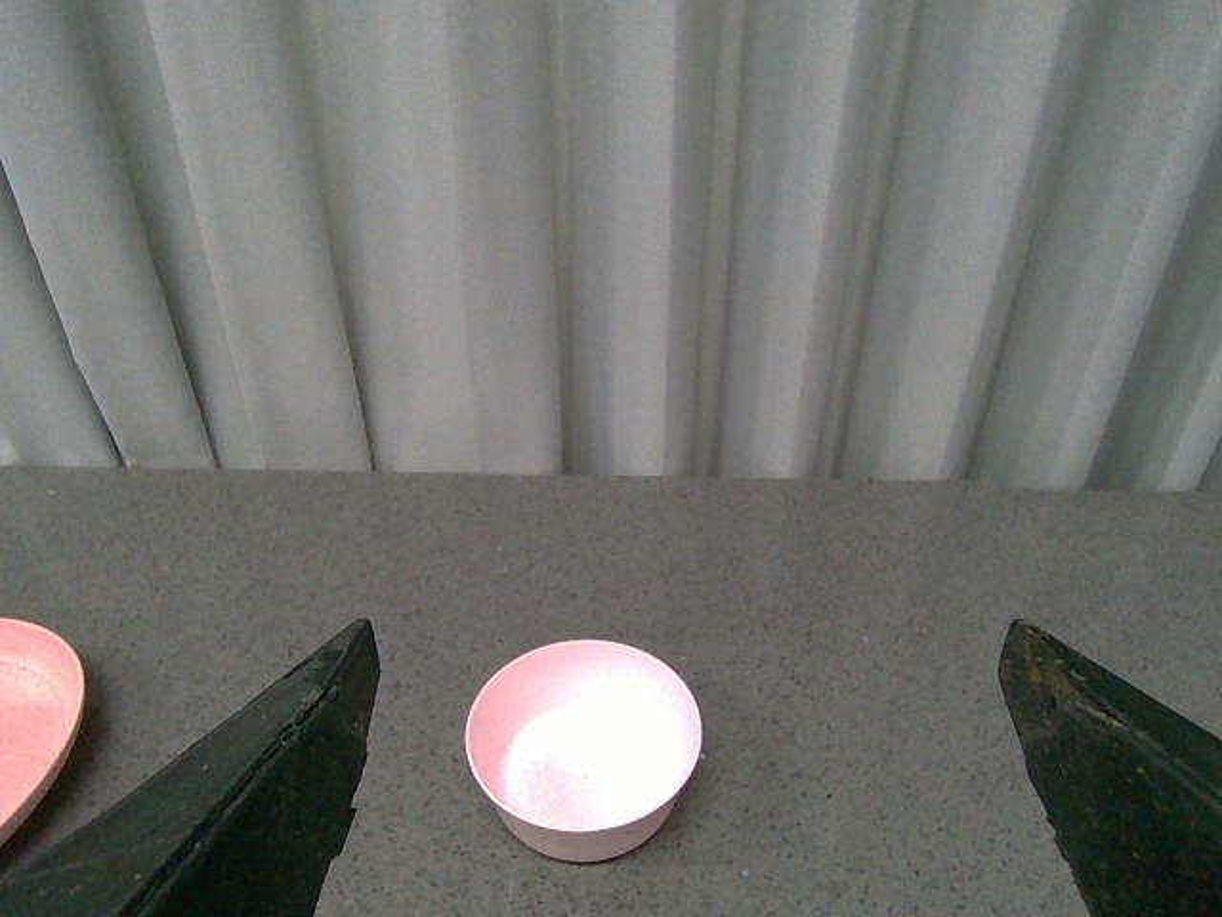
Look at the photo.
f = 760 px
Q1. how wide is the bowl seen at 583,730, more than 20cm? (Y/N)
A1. N

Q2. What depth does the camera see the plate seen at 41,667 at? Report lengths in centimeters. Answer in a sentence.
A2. Relative to the camera, the plate seen at 41,667 sits at a depth of 46.4cm.

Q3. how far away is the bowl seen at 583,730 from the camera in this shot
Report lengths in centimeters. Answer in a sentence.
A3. Looking through the camera, the bowl seen at 583,730 is about 44.3cm away.

